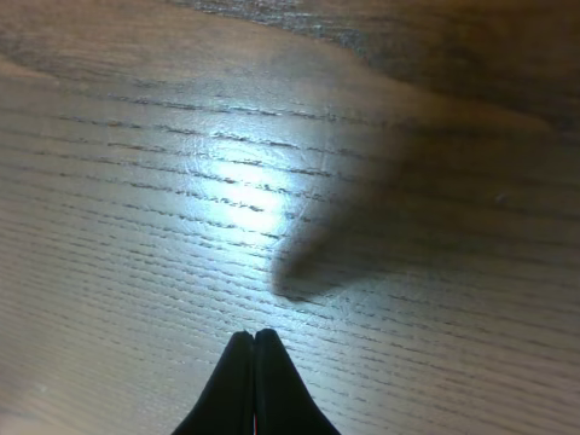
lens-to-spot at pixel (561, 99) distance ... 2.7 inches
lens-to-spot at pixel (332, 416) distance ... 4.9 inches
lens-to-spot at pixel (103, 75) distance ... 3.4 inches
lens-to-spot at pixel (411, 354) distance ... 4.1 inches
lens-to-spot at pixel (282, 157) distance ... 3.3 inches
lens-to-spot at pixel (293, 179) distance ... 3.4 inches
